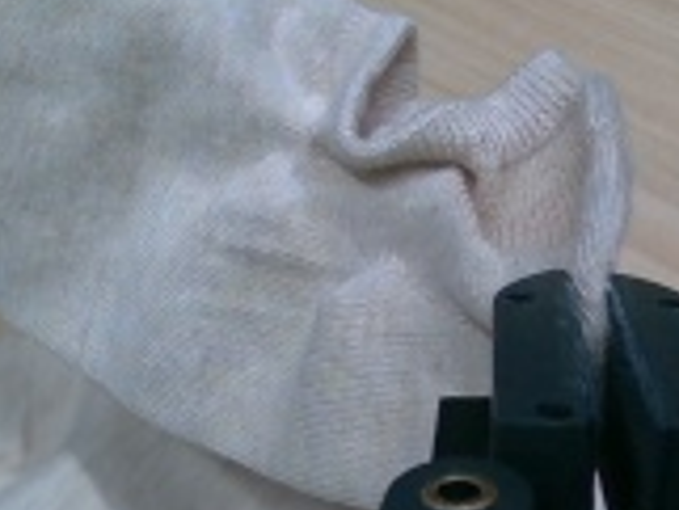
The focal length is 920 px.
Compared with the spot at pixel (668, 385), is the spot at pixel (27, 145) closer to the camera? Write 1 for yes and 0 for no.
Answer: 0
Give me the range from the camera to the spot at pixel (99, 229). Answer in mm. Just the number.
Answer: 165
How far away from the viewer does the spot at pixel (584, 444) sit? Answer in mm. Just the number.
Answer: 74
What's the camera's distance to the spot at pixel (419, 482)? Answer in mm. Just the number.
Answer: 71
How far from the camera would you say the spot at pixel (120, 141) is? Answer in mm. Just the number.
Answer: 160
Has the spot at pixel (132, 229) got more than 250 mm of space between it and the camera? Write 1 for yes and 0 for no.
Answer: 0
